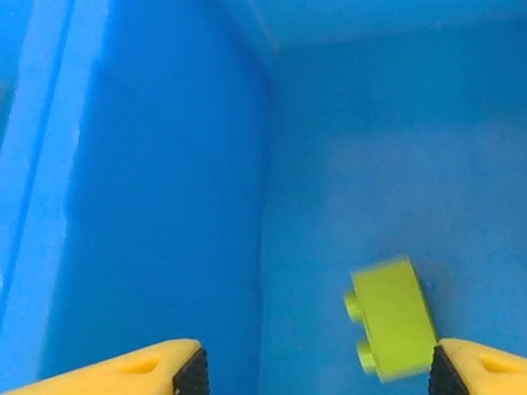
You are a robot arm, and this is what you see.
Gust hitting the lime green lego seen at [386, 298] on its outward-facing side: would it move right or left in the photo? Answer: Left.
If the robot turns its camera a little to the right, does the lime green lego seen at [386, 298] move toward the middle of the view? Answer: Yes.
